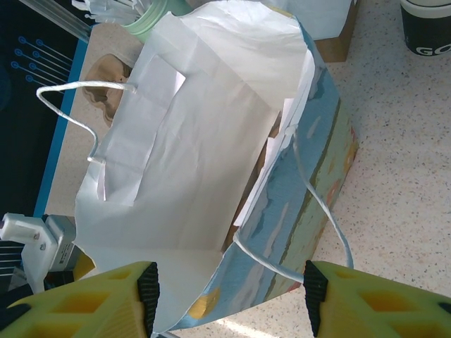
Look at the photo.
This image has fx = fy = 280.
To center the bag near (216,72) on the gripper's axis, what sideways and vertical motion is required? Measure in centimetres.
The gripper should go 1.3 centimetres left and 3.9 centimetres up.

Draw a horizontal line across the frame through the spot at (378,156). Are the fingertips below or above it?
The fingertips appear below the spot at (378,156) in the frame.

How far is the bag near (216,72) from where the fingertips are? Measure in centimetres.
I estimate 23.2 centimetres.

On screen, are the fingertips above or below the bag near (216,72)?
In the photo, the fingertips are below the bag near (216,72).

